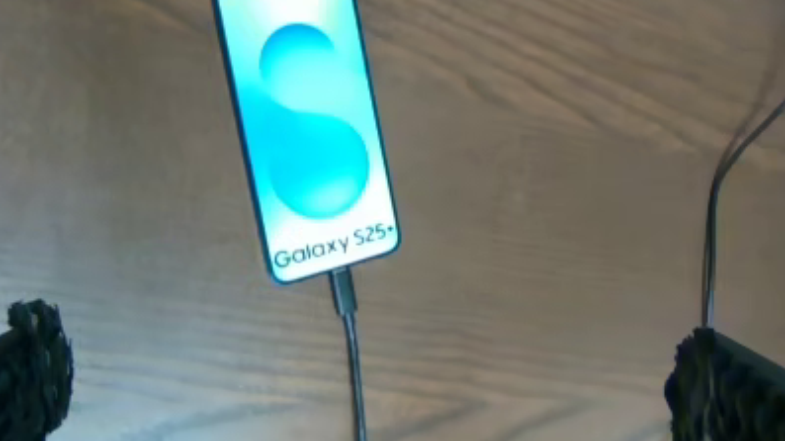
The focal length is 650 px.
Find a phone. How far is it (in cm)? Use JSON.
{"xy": [289, 22], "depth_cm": 32.8}
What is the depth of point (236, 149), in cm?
32.4
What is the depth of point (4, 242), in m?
0.28
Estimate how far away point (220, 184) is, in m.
0.32
